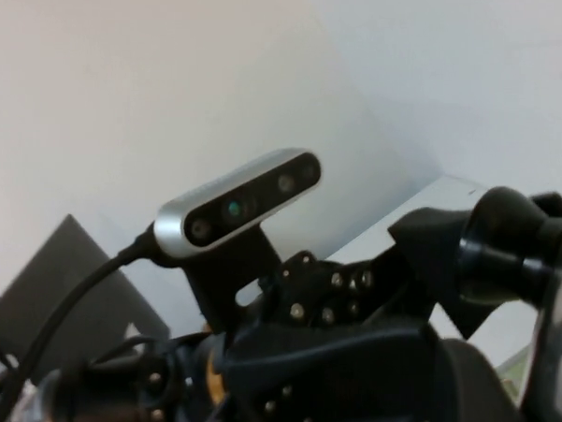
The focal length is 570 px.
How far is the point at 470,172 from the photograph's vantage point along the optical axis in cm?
112.6

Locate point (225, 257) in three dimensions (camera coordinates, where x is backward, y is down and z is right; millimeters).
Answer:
(-239, 20, -23)

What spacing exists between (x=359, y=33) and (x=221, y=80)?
29.5 cm

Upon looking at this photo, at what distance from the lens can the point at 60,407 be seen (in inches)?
12.26

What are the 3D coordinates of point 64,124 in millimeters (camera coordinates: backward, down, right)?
(-1129, -169, -428)

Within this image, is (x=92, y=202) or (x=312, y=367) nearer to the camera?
(x=312, y=367)

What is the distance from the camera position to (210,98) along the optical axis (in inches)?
46.92

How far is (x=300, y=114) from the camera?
125.4 cm

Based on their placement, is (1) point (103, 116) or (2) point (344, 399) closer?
(2) point (344, 399)

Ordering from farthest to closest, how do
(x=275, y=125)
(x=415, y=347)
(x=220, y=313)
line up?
(x=275, y=125)
(x=220, y=313)
(x=415, y=347)

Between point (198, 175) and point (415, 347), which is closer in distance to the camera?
point (415, 347)

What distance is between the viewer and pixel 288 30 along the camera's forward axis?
3.942 ft

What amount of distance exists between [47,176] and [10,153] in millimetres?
78

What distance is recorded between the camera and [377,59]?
3.730 ft

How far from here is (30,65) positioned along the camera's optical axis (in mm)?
1087

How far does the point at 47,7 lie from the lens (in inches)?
42.01

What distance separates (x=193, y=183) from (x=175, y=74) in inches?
9.00

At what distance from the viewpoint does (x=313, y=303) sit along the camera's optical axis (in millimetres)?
229

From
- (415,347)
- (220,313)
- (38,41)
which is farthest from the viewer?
(38,41)

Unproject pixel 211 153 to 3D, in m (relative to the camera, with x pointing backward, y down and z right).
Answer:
(-1.219, -0.123, -0.149)

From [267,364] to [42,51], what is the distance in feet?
3.54

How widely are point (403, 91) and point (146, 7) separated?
0.53 metres

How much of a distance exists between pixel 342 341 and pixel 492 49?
2.649 feet
